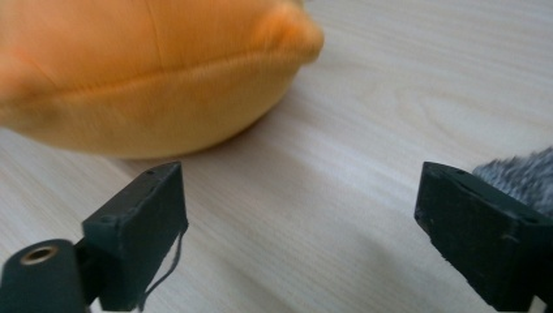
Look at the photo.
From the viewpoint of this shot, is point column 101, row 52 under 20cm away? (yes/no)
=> Yes.
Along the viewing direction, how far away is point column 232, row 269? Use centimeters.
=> 11.3cm.
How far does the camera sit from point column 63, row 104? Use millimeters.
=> 92mm.
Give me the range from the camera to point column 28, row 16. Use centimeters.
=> 8.6cm.
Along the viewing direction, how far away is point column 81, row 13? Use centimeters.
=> 8.6cm.
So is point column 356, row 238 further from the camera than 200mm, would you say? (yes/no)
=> No.
